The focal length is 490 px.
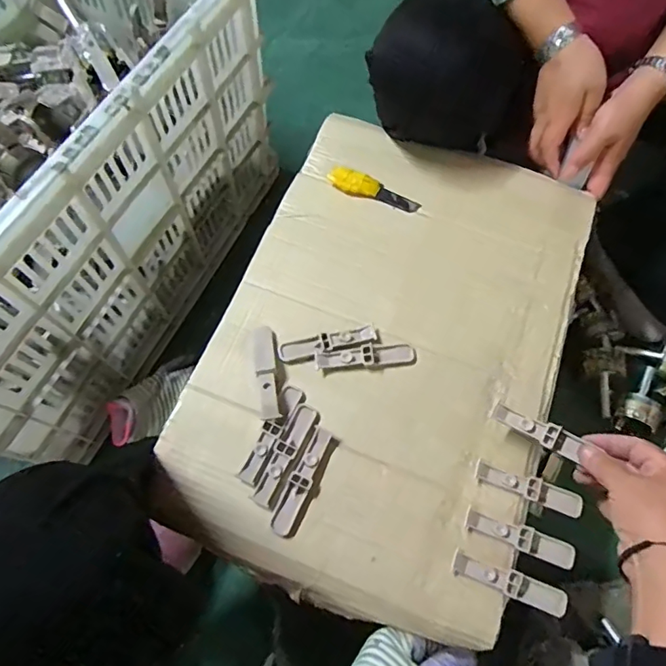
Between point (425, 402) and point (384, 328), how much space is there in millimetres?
90

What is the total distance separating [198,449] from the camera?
46.3 centimetres

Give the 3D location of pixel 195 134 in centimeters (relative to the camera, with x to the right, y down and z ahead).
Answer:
(-18.3, -26.4, 64.9)

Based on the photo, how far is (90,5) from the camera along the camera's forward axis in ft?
2.58

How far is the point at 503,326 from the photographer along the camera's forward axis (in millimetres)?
524

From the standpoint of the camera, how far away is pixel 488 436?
0.47 metres

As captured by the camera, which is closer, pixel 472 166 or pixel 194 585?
pixel 472 166

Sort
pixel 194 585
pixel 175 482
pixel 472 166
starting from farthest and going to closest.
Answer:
pixel 194 585 > pixel 472 166 > pixel 175 482

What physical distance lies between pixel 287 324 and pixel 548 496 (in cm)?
30.5

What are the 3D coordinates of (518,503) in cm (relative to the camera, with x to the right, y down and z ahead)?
(17.1, 15.7, 44.9)

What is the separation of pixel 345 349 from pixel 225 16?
43.0 centimetres

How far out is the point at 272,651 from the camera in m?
0.65

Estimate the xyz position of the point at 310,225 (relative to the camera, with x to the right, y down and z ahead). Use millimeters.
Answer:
(-26, -123, 560)

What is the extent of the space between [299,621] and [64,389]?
0.44 m

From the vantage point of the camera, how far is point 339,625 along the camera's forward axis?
2.154ft

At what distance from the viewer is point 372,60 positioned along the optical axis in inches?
22.27

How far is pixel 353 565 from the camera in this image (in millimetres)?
430

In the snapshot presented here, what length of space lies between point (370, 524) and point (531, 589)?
0.15 m

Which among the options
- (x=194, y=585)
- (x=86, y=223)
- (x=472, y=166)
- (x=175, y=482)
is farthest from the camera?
(x=194, y=585)

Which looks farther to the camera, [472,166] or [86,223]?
[472,166]

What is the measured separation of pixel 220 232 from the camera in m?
0.84

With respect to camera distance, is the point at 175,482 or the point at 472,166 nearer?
the point at 175,482

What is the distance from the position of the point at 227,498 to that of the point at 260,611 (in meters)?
0.33
